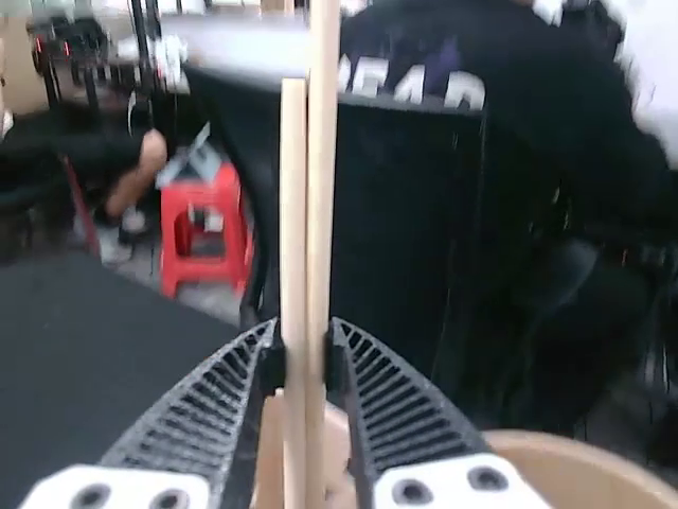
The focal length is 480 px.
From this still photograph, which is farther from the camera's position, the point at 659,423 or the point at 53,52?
the point at 53,52

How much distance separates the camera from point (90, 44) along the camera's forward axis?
6.032ft

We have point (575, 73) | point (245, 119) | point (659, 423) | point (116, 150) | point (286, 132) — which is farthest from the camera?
point (116, 150)

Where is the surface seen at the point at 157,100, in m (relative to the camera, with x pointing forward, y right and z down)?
(1.943, -0.706, -0.591)

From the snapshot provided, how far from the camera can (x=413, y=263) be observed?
629 millimetres

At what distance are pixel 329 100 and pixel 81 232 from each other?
6.123ft

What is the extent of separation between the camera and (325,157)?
0.12 meters

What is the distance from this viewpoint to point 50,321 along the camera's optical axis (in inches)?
18.24

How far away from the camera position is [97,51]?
1.85m

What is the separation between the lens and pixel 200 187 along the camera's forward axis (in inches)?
61.86

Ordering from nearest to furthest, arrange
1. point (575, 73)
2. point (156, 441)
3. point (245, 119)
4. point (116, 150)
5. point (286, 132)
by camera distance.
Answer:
point (156, 441), point (286, 132), point (575, 73), point (245, 119), point (116, 150)

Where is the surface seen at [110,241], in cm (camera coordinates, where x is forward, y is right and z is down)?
(183.8, -84.5, -2.3)

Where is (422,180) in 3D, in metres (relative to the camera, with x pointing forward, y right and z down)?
(0.569, 0.106, -0.079)

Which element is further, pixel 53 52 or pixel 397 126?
pixel 53 52

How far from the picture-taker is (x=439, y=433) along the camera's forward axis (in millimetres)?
88

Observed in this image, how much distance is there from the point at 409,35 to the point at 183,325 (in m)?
0.41

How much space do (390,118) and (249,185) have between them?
334 millimetres

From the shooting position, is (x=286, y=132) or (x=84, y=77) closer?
(x=286, y=132)

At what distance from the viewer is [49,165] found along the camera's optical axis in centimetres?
153.9

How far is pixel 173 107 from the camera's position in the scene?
1.97m

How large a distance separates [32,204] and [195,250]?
1.753 ft

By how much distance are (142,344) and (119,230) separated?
60.40 inches

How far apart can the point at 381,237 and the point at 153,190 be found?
1.39 m
